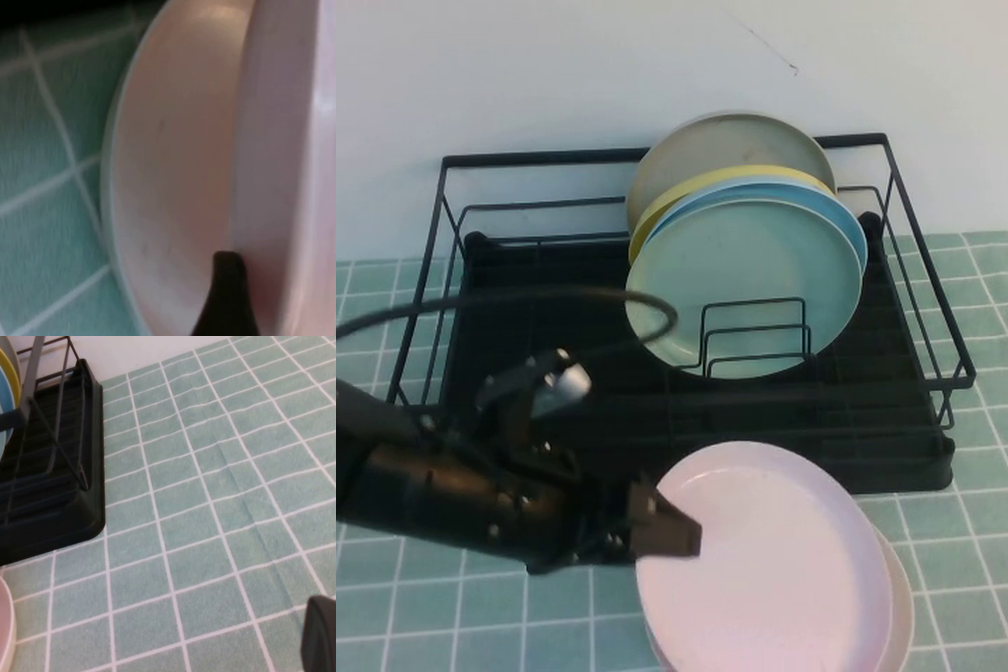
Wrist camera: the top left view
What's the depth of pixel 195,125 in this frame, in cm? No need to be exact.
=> 23 cm
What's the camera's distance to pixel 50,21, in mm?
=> 183 mm
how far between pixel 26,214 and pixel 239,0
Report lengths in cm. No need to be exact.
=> 16 cm
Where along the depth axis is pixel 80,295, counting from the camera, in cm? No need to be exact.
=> 18 cm
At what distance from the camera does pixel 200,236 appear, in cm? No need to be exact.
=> 23 cm
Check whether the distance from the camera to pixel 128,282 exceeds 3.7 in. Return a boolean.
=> true
